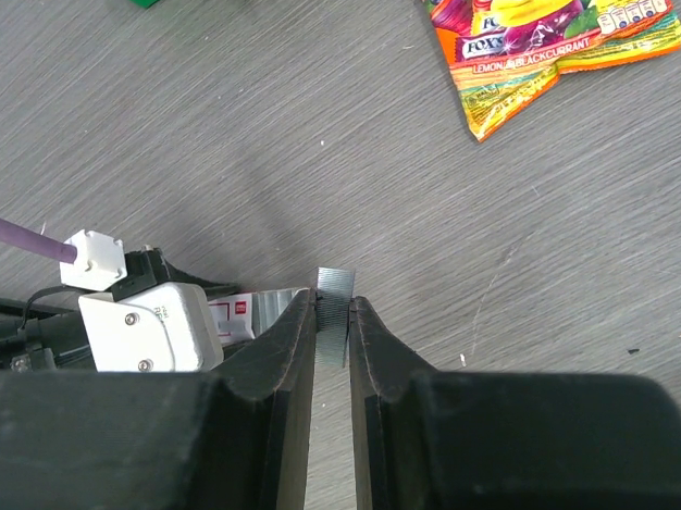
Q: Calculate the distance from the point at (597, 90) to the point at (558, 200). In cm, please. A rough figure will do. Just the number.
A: 8
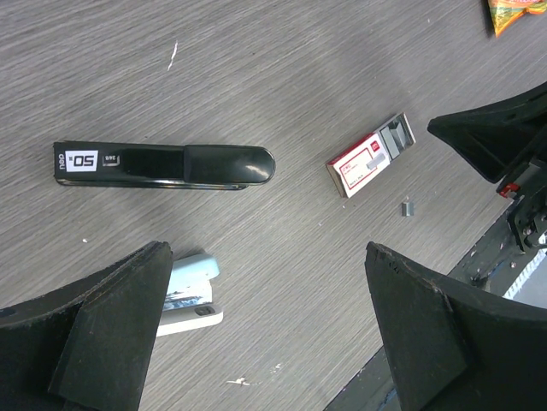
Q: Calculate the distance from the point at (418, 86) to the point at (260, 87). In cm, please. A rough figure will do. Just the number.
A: 21
